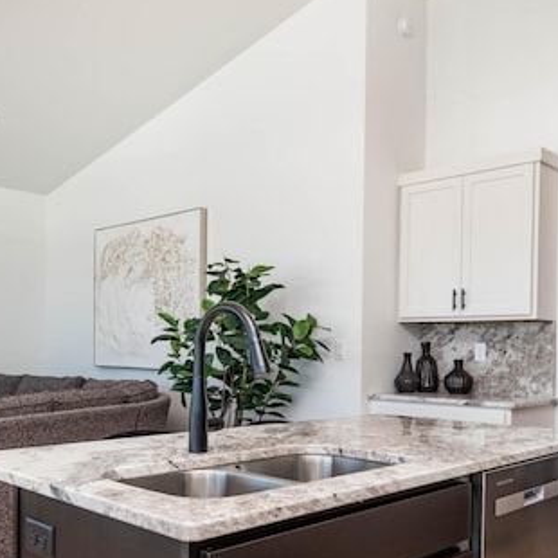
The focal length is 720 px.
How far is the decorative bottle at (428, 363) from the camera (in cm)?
461.7
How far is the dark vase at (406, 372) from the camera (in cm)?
462.5
